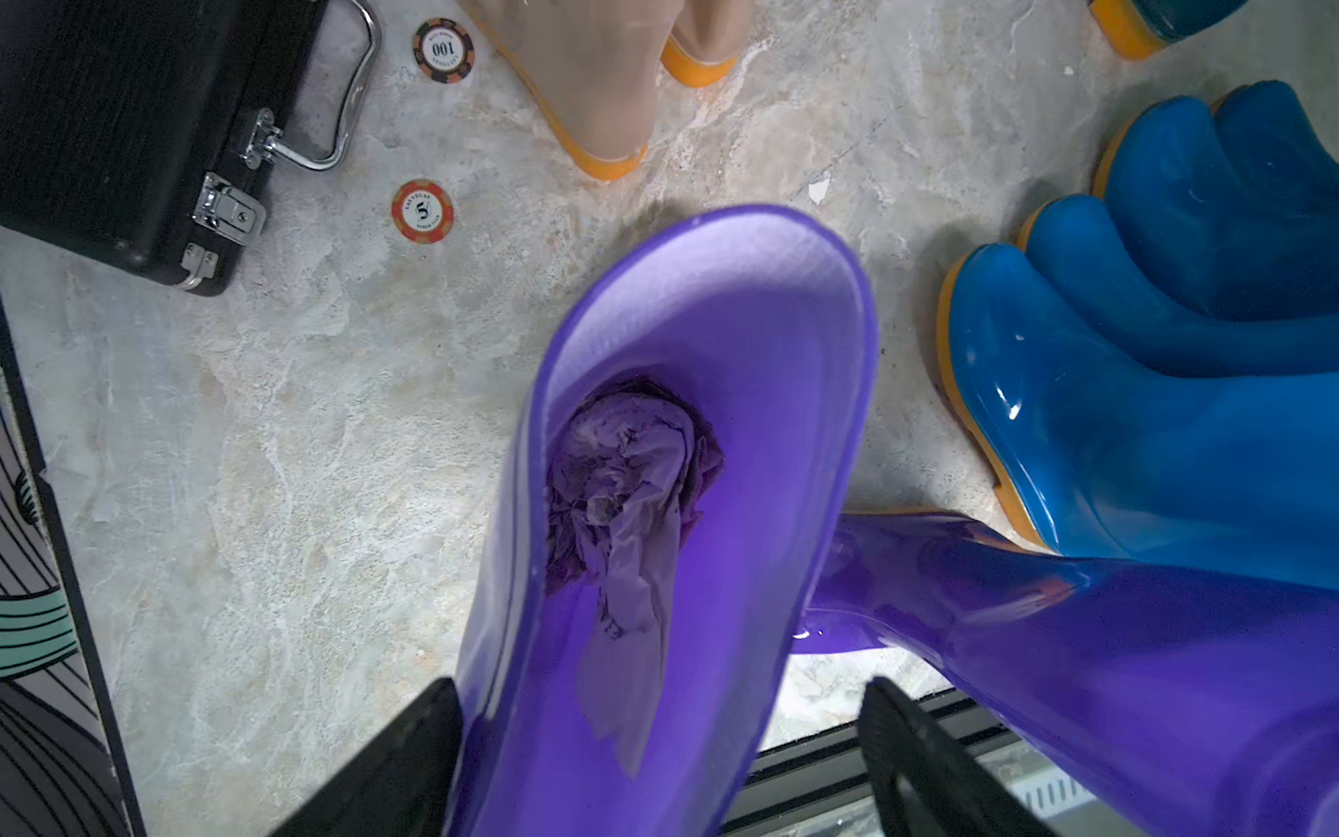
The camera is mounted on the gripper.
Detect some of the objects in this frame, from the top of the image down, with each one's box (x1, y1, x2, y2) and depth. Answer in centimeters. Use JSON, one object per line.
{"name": "poker chip", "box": [413, 18, 474, 84], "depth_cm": 32.8}
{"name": "poker chip", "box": [391, 180, 454, 244], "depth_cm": 32.9}
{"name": "blue rubber boot", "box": [1019, 195, 1339, 377], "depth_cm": 35.7}
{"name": "blue rubber boot", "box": [937, 245, 1339, 589], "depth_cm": 32.1}

